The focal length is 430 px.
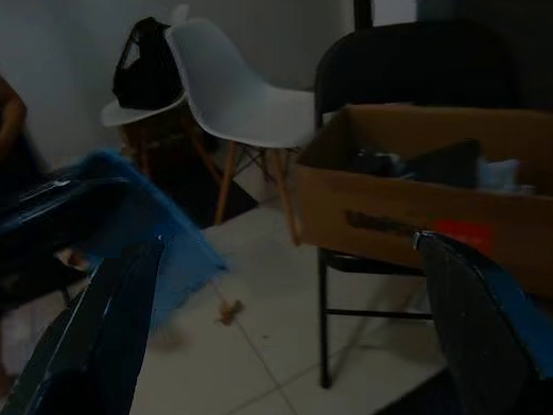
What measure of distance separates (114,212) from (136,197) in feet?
0.035

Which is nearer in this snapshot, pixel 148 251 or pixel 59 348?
pixel 59 348

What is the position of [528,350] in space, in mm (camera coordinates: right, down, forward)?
(39, 22, 71)

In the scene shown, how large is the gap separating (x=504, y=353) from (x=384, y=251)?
716 mm

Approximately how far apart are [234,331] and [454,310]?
1184 millimetres

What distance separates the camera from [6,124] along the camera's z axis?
1.311m

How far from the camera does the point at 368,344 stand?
44.28 inches

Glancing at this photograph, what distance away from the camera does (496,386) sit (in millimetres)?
79

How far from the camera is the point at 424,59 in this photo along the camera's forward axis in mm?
949

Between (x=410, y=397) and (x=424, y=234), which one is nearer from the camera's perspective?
(x=424, y=234)

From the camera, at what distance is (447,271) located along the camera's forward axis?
9.8cm

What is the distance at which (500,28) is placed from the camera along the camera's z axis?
0.940 metres

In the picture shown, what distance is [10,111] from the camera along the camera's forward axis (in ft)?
4.423

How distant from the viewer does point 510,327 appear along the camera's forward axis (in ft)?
0.247

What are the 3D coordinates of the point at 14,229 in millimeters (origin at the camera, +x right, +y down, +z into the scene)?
(-97, 8, 155)

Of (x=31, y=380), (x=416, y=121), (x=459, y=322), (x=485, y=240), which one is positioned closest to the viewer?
(x=31, y=380)

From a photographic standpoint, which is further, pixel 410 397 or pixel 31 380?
pixel 410 397

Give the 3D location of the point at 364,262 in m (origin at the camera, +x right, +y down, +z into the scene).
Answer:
(0.165, 0.103, 0.831)

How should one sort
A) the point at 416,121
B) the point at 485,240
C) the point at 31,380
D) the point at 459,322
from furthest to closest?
the point at 416,121
the point at 485,240
the point at 459,322
the point at 31,380

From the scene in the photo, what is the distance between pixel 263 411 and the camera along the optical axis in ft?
3.330

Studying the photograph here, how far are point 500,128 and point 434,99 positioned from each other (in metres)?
0.156

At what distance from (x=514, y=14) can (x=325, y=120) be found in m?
0.446

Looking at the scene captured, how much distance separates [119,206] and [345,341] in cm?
105.4
